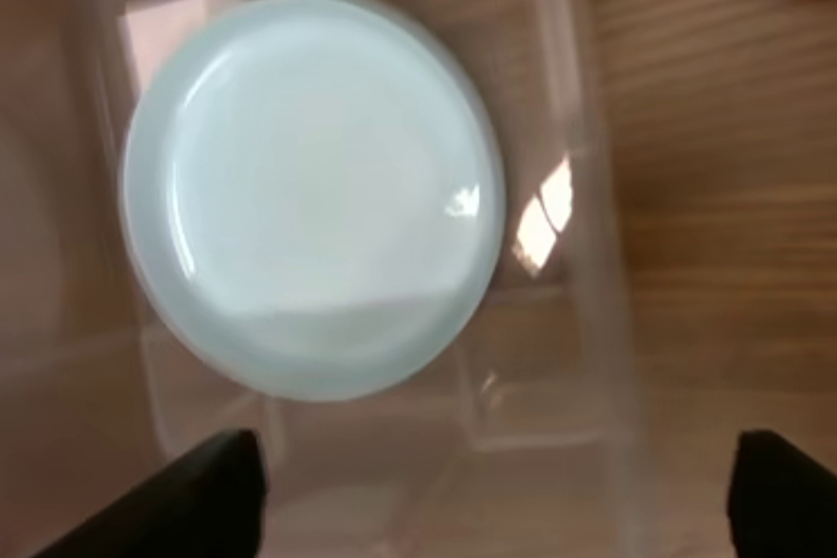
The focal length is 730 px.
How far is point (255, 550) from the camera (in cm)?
9.7
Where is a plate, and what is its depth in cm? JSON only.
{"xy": [313, 181], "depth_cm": 34.1}
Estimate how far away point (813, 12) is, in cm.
30.6
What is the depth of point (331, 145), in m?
0.336
